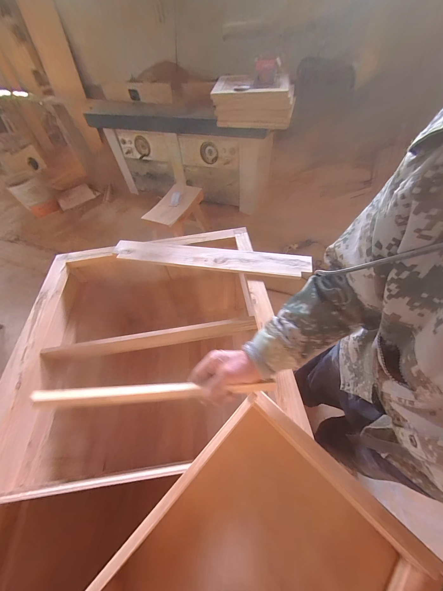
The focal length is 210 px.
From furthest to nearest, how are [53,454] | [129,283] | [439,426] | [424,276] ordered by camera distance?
[129,283] → [53,454] → [439,426] → [424,276]

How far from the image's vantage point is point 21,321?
1644mm

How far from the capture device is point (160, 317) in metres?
1.367

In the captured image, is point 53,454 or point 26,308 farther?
point 26,308

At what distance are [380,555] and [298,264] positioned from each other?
0.722 metres

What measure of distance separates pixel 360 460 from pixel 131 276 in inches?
46.85

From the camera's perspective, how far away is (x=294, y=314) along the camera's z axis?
14.81 inches

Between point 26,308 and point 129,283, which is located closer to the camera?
point 129,283

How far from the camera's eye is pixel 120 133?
165.9 centimetres

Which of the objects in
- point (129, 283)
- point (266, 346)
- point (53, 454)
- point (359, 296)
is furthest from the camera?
point (129, 283)

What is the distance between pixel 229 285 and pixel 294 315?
0.942 metres

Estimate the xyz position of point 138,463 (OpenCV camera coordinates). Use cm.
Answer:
(-39.1, 78.8, 99.7)

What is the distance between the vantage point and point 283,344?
35.9cm

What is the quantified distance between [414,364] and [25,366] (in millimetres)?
942

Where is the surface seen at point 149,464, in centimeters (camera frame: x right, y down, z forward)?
(-34.4, 80.8, 101.1)

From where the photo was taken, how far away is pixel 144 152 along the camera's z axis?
5.886 ft

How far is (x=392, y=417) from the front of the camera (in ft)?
1.061

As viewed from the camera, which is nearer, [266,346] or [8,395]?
[266,346]

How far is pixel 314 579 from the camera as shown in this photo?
370mm

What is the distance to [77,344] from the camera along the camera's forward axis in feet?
2.570

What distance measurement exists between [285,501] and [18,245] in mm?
2817

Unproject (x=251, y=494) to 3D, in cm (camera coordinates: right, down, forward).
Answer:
(6.2, 40.9, 43.6)

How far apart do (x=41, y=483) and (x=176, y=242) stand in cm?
93.7
